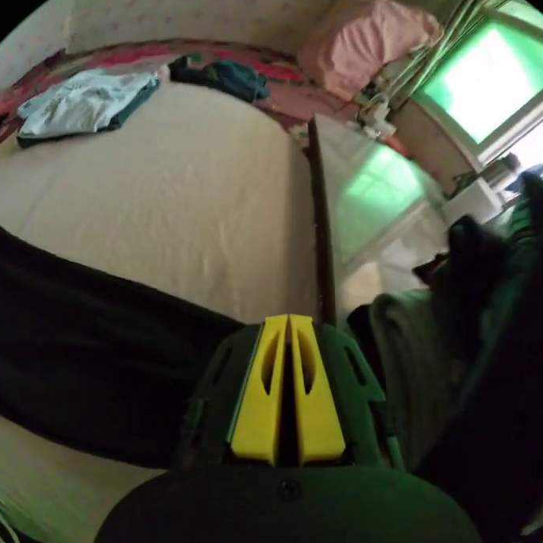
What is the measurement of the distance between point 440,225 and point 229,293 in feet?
1.736

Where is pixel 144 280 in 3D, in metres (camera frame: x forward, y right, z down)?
(0.256, -0.159, 0.005)

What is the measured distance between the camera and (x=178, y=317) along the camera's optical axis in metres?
0.240

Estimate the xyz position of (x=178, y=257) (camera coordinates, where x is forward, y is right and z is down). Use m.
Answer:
(0.283, -0.122, -0.022)

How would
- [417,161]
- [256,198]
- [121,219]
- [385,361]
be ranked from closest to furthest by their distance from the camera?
1. [385,361]
2. [121,219]
3. [256,198]
4. [417,161]

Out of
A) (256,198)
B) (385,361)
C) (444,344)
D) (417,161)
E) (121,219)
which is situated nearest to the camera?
(444,344)

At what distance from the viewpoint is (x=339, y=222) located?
33.0cm

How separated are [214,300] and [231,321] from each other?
0.038 meters

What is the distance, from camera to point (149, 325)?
228 mm

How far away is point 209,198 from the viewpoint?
34.2cm

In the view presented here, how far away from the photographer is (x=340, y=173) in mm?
396

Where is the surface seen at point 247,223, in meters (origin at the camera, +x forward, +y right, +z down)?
(0.340, -0.037, -0.074)

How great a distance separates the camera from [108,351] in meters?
0.201

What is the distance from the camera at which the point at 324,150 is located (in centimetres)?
42.0

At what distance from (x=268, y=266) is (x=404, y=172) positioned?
1.640 feet

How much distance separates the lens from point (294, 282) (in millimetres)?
319

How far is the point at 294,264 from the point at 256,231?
7.6 cm

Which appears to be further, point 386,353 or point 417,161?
point 417,161

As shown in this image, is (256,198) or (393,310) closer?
(393,310)

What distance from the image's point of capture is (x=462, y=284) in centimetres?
12.3

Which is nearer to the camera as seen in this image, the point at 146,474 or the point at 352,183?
the point at 146,474

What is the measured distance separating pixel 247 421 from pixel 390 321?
167 mm

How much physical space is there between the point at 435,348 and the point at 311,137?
504 millimetres
